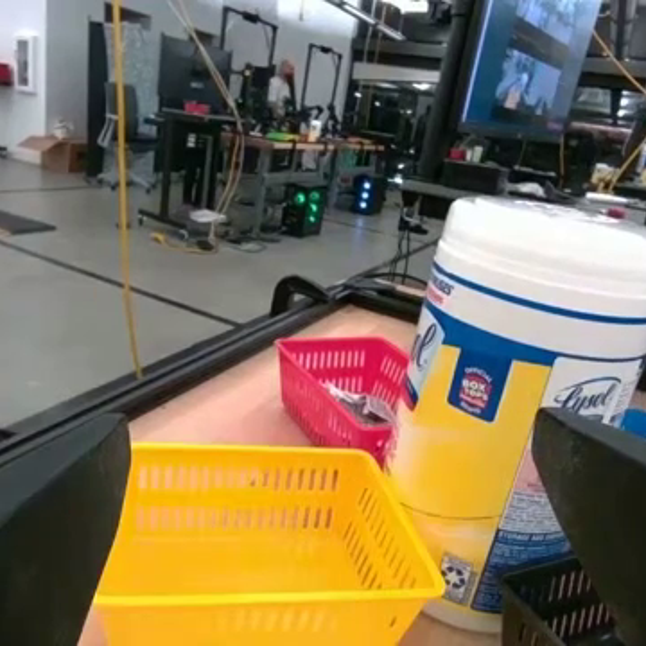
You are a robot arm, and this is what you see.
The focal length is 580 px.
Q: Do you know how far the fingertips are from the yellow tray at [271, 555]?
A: The gap is 250 millimetres.
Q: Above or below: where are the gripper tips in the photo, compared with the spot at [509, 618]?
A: In the photo, the gripper tips are above the spot at [509, 618].
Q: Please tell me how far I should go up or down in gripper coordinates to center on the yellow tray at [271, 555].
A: The gripper should go 180 millimetres down.
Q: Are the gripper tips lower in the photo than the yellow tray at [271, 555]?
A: No.
